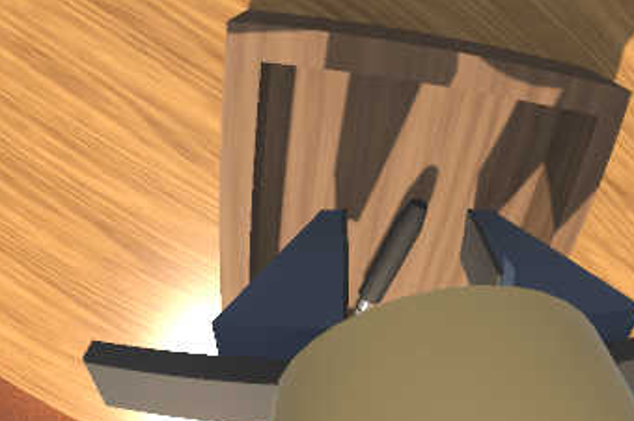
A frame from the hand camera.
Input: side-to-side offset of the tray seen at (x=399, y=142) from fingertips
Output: 0.3 centimetres left
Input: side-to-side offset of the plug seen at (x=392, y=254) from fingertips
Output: 0.4 centimetres left
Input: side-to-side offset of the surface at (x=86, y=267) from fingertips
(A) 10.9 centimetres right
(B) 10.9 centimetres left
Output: (B)
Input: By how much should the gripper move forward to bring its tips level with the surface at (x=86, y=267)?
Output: 0.8 centimetres
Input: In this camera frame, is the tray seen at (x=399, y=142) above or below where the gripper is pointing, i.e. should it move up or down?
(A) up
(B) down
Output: (A)
